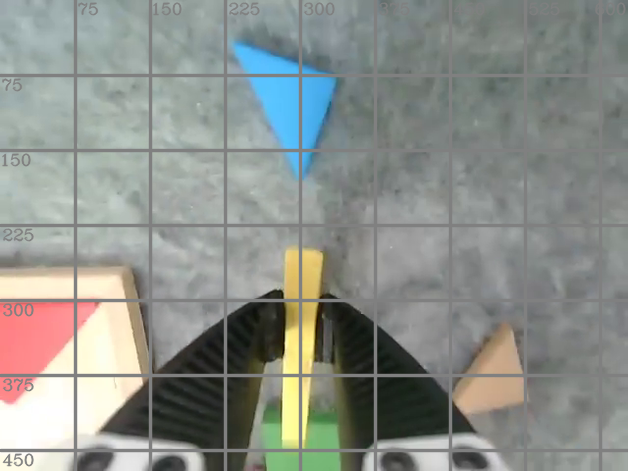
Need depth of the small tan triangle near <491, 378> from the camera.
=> about 17.6 centimeters
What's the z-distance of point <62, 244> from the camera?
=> about 17.2 centimeters
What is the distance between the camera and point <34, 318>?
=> about 17.3 centimeters
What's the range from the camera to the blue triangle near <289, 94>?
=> about 14.1 centimeters
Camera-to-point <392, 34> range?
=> about 14.1 centimeters
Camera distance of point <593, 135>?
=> about 14.9 centimeters
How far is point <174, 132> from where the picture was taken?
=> about 15.5 centimeters
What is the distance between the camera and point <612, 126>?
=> about 14.7 centimeters
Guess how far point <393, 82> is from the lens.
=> about 14.6 centimeters
